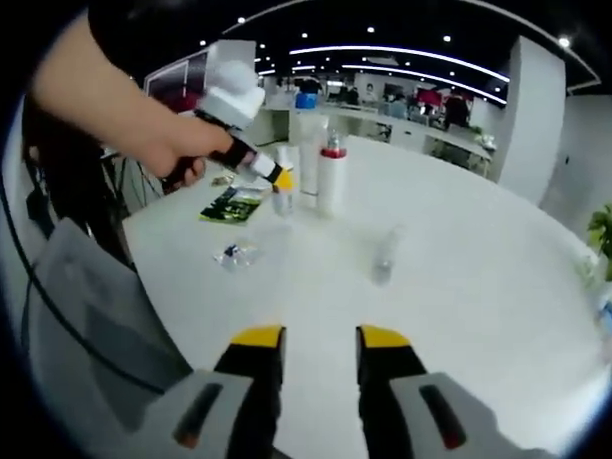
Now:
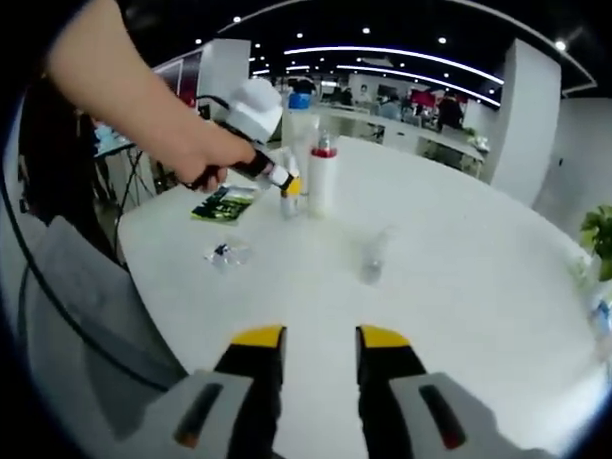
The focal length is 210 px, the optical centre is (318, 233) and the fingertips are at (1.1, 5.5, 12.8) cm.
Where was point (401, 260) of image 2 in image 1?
[408, 260]
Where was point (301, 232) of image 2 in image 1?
[311, 232]
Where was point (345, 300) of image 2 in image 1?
[351, 301]
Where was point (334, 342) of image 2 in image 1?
[336, 342]
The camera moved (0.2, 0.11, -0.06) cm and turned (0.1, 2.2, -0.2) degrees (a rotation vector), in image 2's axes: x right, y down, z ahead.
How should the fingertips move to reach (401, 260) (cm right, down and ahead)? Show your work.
Match in image 1: (408, 260)
Lens distortion: small
Corrected for the turn = (408, 260) rotated by (-0.1, -2.2, 0.2) degrees = (399, 260)
Disparity in x = 399 - 401 = -2 px, too small to triangulate
Estimated depth ≈ 31.8 cm
Right of the camera ≈ 13.2 cm
Down from the camera ≈ 4.4 cm
Offset = (right, down, depth) - fingertips = (13.2, 4.4, 31.8) - (1.1, 5.5, 12.8) = (12.1, -1.1, 19.0) cm
Between the fingers? no
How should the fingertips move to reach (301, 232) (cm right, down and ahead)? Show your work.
Match in image 1: (311, 232)
Lens distortion: small
Corrected for the turn = (311, 232) rotated by (-0.1, -2.2, 0.2) degrees = (303, 232)
Disparity in x = 303 - 301 = 2 px, too small to triangulate
Estimated depth ≈ 35.7 cm
Right of the camera = (x - centre x) · depth / focal length = (301 - 318) · 35.7 / 210 = -2.9 cm
Down from the camera = (y - centre y) · depth / focal length = (232 - 233) · 35.7 / 210 = -0.2 cm
Offset = (right, down, depth) - fingertips = (-2.9, -0.2, 35.7) - (1.1, 5.5, 12.8) = (-4.0, -5.7, 22.9) cm
Between the fingers? no
